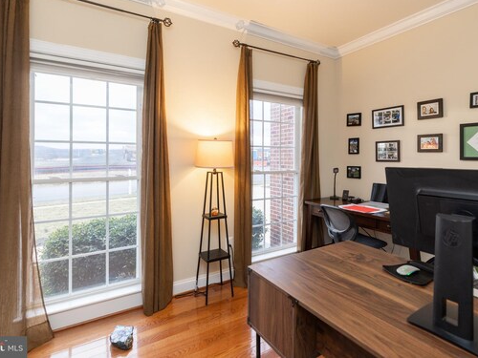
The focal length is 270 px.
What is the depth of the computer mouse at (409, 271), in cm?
134.1
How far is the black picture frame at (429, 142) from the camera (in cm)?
286.7
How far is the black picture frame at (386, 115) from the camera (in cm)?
325.7
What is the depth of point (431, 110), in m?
2.873
